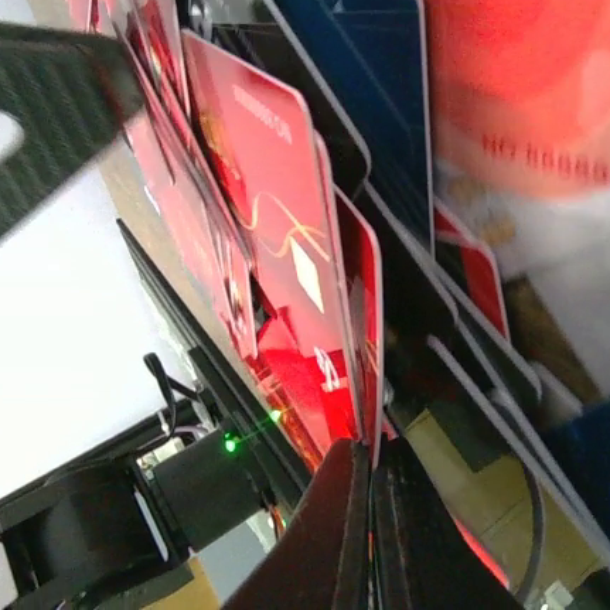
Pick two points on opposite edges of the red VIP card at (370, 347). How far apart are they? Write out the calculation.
Physical size ≈ 3.7 cm
Opposite edges: (356, 209), (380, 433)
Size in the image = sqrt((380 - 356)^2 + (433 - 209)^2) = 225 px
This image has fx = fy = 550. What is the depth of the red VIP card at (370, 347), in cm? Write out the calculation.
Depth = focal length * physical size / size in the image = 550 * 3.7 / 225 = 9.0 cm
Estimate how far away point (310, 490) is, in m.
0.07
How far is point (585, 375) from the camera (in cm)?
7.3
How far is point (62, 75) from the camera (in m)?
0.09
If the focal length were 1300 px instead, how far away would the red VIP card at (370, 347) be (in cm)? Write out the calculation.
Depth = focal length * physical size / size in the image = 1300 * 3.7 / 225 = 21.4 cm
